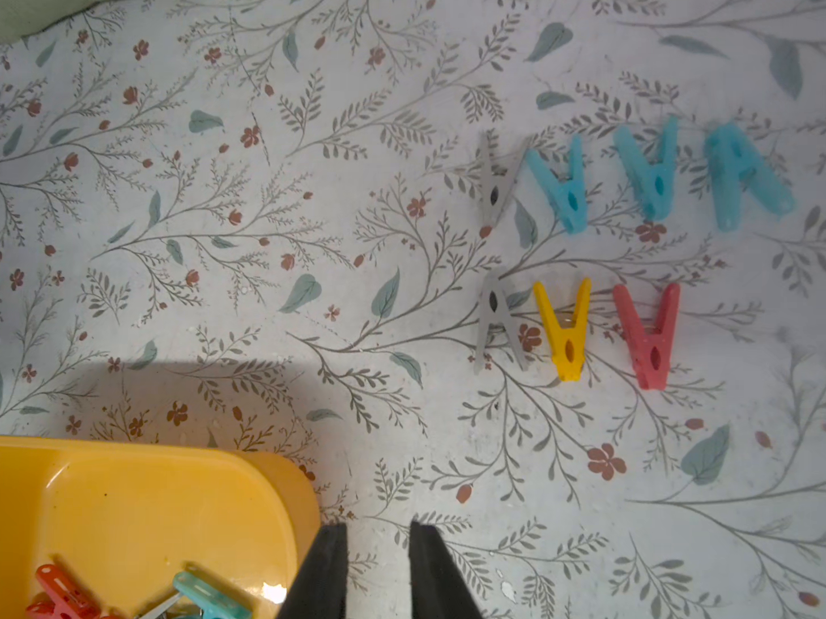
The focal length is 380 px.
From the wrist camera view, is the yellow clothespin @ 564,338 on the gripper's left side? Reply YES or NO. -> NO
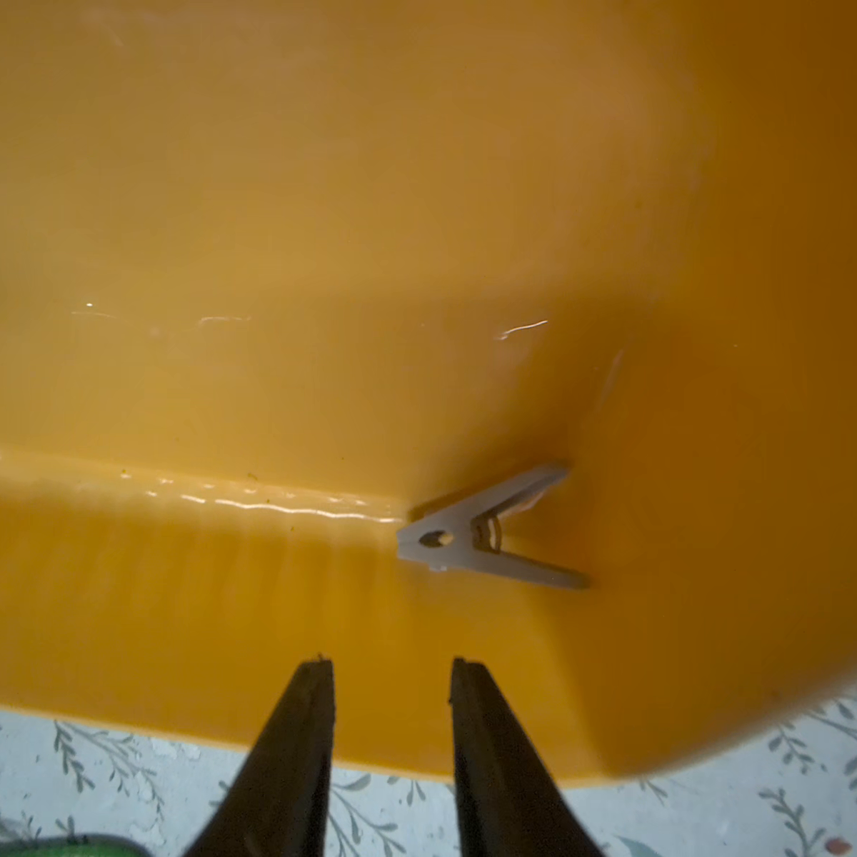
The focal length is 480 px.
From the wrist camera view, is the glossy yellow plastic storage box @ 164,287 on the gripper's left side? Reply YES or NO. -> YES
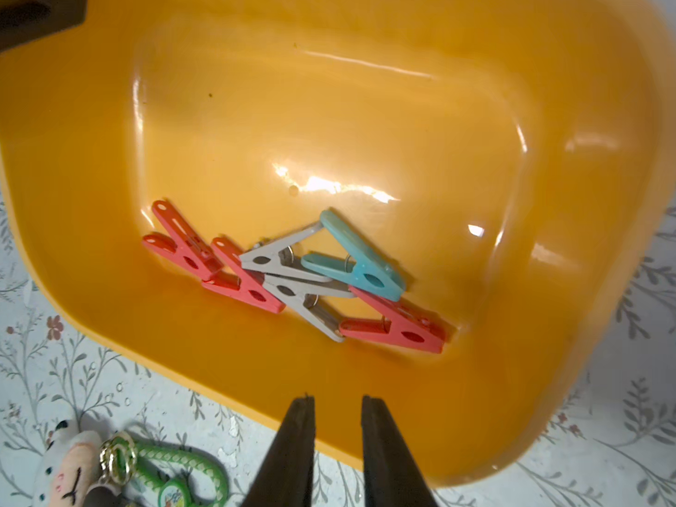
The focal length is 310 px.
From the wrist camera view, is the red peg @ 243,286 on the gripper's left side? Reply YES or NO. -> YES
